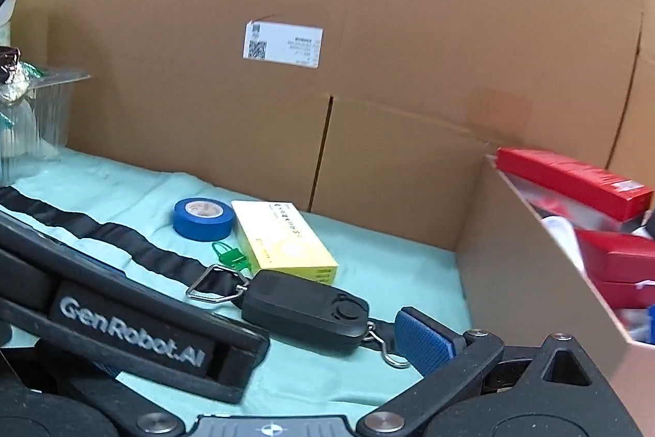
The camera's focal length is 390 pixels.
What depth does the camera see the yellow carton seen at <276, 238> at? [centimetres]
33.7 cm
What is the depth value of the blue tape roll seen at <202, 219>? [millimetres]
347 mm
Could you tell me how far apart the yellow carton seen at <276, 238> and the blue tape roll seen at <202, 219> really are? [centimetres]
7.0 cm
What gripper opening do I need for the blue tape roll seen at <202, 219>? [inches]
2.2 in
